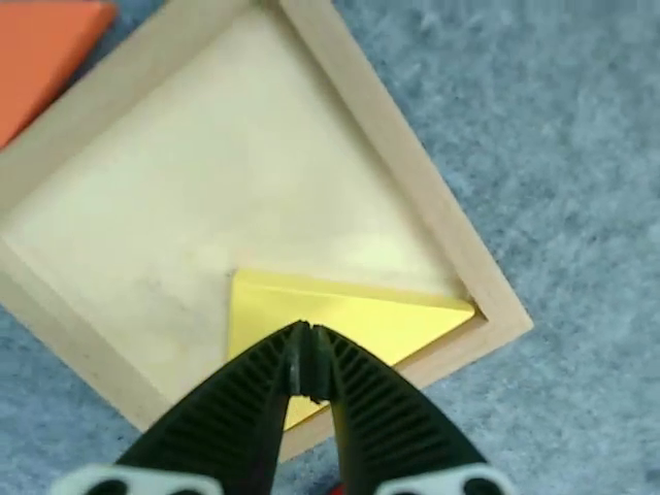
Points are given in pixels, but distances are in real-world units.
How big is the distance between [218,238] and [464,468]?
0.285 feet

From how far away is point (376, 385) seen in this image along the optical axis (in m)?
0.098

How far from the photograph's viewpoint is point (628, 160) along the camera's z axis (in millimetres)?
124

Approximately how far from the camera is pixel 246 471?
0.077 meters

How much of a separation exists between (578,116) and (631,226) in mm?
36

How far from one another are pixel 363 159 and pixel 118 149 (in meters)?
0.064

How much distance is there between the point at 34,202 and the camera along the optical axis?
128 millimetres

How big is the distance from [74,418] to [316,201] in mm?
114

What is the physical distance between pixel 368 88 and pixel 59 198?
89 mm

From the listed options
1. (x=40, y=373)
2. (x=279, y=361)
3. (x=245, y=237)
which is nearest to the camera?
(x=279, y=361)

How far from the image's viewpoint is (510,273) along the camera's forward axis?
0.447ft

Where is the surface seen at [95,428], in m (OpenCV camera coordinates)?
(-0.085, 0.062, 0.159)

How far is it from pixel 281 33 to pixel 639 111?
9.3cm

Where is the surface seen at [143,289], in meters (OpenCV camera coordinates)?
(-0.059, 0.012, 0.138)

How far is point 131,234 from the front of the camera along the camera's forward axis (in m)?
0.132

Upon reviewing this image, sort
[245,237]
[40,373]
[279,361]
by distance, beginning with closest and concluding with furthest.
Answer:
[279,361], [245,237], [40,373]

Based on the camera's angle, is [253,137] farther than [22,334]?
No

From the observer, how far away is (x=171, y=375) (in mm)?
149

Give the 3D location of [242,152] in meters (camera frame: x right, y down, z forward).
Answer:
(-0.026, -0.025, 0.122)

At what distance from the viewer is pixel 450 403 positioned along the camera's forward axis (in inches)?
6.05

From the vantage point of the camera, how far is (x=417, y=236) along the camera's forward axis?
0.423 feet
